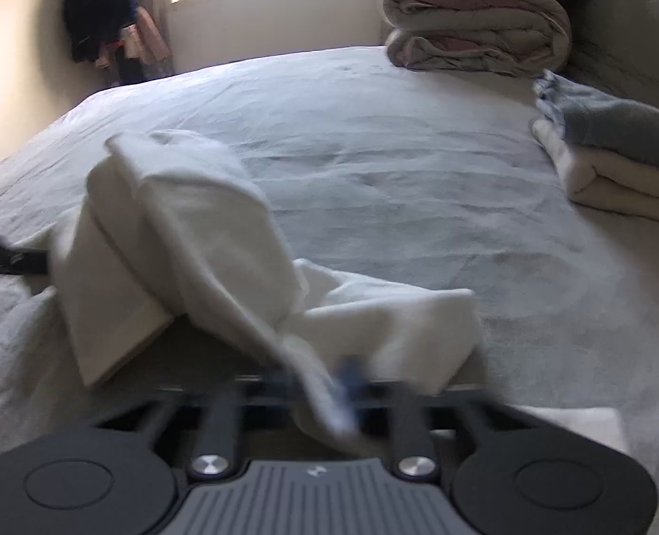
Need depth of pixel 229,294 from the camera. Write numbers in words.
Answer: Twelve centimetres.
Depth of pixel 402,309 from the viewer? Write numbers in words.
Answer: Fourteen centimetres.
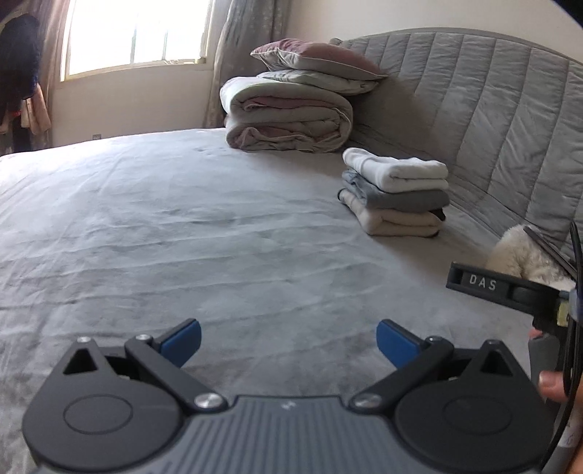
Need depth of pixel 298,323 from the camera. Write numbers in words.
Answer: Thirty centimetres.
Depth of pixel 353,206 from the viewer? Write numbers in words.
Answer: Fifty-three centimetres.
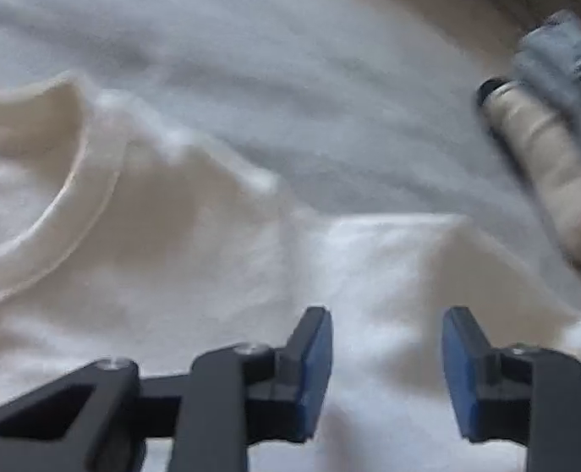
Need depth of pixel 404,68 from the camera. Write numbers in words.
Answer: Forty-five centimetres.
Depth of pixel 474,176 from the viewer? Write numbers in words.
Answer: Thirty-seven centimetres.
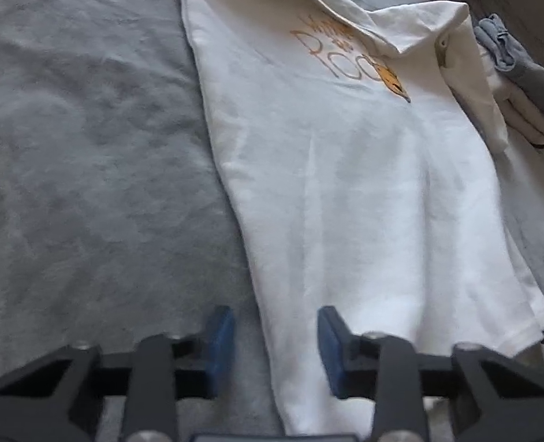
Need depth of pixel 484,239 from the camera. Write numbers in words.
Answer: Twenty-nine centimetres.
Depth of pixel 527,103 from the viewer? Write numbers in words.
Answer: Fifty-seven centimetres.
